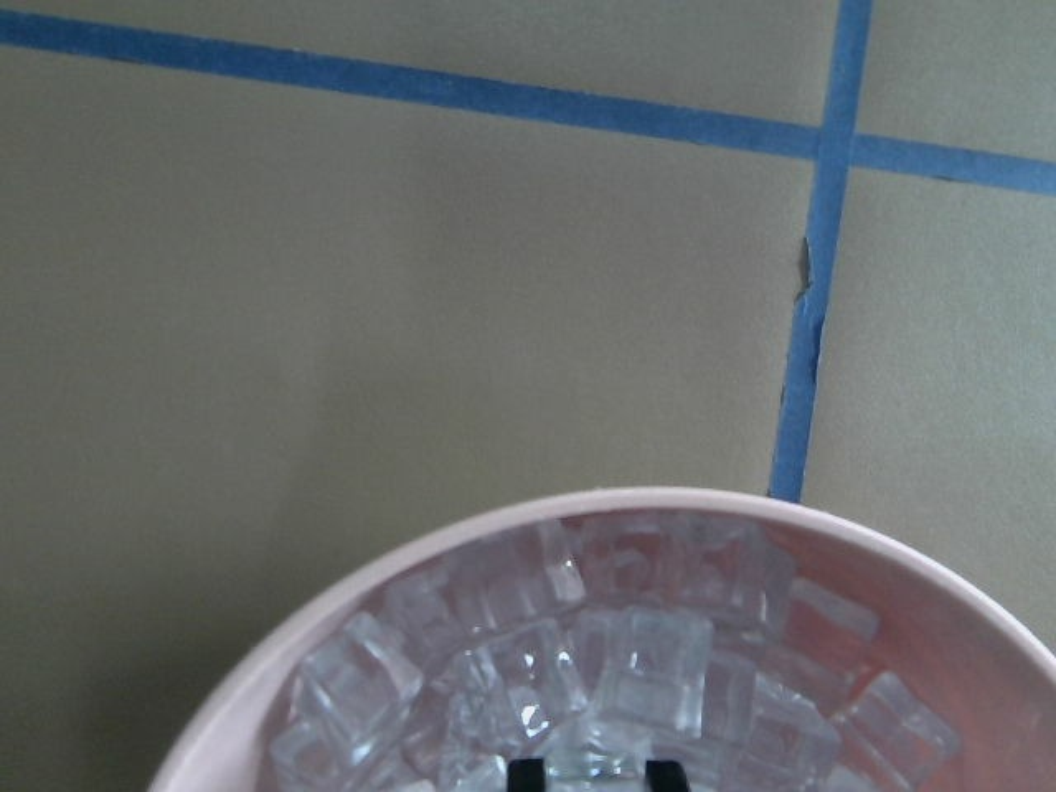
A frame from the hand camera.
how wide the ice located at (650, 685) is?
It's about 2.1 cm across.
Determine the distance from the pink bowl located at (947, 639) to the ice located at (650, 685).
They're about 6.4 cm apart.
